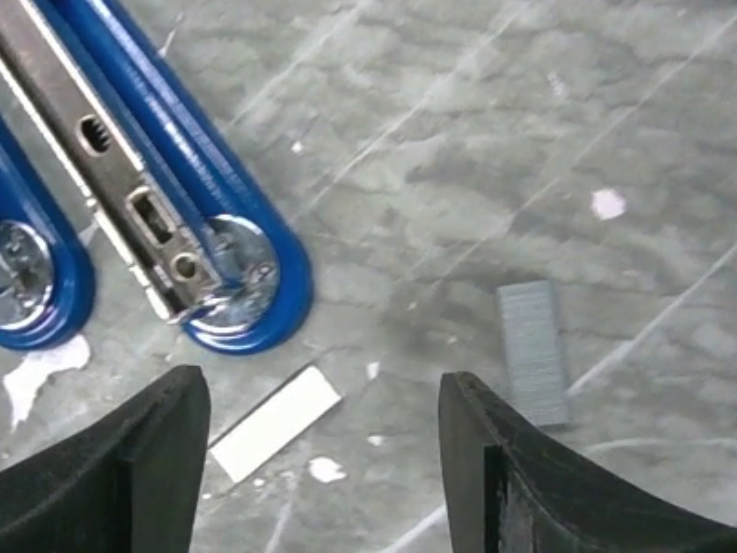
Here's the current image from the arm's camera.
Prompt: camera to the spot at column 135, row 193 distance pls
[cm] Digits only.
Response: 17.7

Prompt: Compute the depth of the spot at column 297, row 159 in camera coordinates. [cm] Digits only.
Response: 19.8

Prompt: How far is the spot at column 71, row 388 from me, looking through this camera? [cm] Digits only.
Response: 21.2

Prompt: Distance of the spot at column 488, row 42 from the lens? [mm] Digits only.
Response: 188

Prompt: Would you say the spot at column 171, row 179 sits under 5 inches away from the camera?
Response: Nope.

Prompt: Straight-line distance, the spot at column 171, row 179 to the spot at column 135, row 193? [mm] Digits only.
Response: 10

